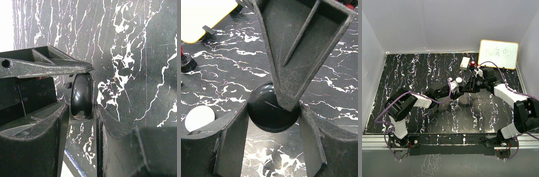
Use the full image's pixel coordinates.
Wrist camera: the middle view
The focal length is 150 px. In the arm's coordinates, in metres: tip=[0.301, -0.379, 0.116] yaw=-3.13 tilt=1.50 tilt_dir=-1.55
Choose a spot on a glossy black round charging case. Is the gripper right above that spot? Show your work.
Glossy black round charging case: pixel (265, 115)
Spot straight below the gripper: (273, 107)
Gap right in the image ~ -0.005 m
Gap up in the image ~ -0.017 m
Image right, in the arm's axes = (cos(yaw), sin(yaw)) = (cos(-3.13), sin(-3.13)) = (-1.000, -0.012)
Image up, in the arm's axes = (-sin(yaw), cos(yaw)) = (0.012, -1.000)
Move = gap right * image right + gap up * image up = -0.005 * (-1.000, -0.012) + (-0.017) * (0.012, -1.000) = (0.005, 0.017) m
Goal = tip + move = (0.301, -0.379) + (0.005, 0.017) = (0.306, -0.362) m
Distance to move = sqrt(0.005**2 + 0.017**2) = 0.018 m
Lined up (within 0.02 m)? 0.018 < 0.02, so yes
